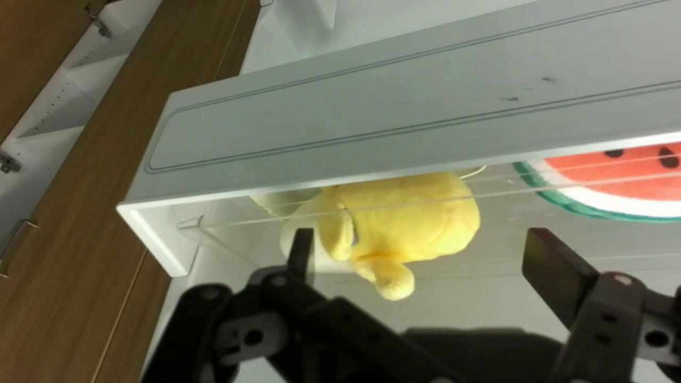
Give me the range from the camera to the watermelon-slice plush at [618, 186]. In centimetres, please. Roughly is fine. 18
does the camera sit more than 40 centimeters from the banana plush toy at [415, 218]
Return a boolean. false
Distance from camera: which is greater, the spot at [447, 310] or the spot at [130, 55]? spot at [130, 55]
